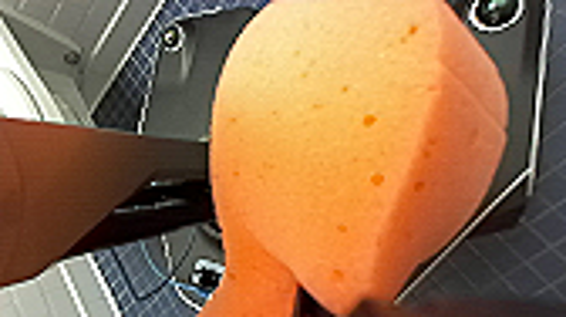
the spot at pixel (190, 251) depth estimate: 0.519 m.
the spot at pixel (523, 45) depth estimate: 0.382 m.
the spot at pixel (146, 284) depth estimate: 0.975 m.
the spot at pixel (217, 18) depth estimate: 0.587 m.
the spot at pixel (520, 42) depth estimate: 0.384 m.
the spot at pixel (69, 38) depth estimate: 0.959 m.
